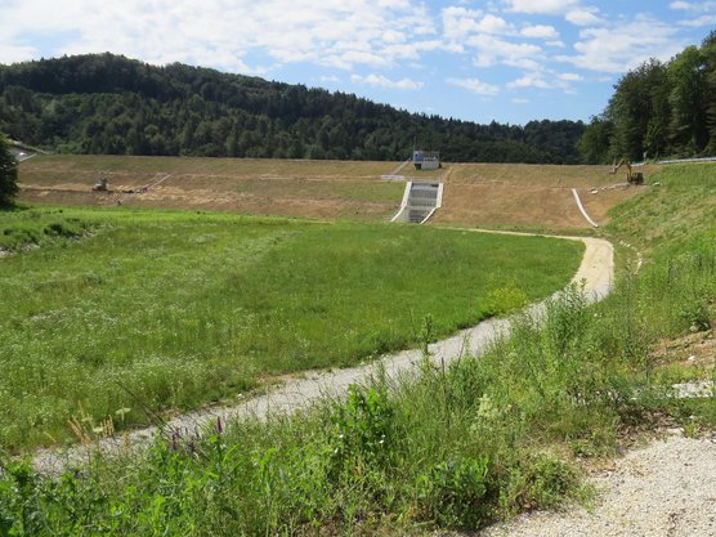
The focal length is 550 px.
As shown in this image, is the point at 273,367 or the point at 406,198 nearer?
the point at 273,367

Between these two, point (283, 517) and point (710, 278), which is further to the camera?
point (710, 278)

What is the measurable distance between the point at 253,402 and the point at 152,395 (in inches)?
70.9

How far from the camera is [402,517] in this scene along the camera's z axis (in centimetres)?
414

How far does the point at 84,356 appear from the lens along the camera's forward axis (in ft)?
39.4

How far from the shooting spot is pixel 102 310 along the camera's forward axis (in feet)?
51.8

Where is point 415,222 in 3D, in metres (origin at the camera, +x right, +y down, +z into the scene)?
(5.17, -4.16, 49.36)

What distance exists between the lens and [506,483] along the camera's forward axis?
4.48 m

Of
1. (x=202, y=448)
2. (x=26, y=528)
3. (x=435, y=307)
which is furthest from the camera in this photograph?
(x=435, y=307)

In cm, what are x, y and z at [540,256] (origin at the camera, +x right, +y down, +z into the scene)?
(879, -56, 2622)

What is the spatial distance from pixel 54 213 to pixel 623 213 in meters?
44.8

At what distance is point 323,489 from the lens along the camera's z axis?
14.7 ft

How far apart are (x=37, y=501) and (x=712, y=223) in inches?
1128

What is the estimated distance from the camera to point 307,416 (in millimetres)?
6563

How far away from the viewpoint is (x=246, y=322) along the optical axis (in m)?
14.8

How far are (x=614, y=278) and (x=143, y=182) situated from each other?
208ft

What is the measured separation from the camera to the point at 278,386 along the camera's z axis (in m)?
10.7

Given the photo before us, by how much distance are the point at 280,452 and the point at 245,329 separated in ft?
29.5

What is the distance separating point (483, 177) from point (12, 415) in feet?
180

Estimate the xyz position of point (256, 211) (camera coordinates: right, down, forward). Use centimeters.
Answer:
(-1029, -580, 5697)

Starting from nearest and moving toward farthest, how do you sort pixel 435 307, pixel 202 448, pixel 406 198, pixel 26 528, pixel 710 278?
pixel 26 528
pixel 202 448
pixel 710 278
pixel 435 307
pixel 406 198

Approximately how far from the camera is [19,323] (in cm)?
1443

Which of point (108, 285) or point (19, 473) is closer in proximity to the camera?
point (19, 473)
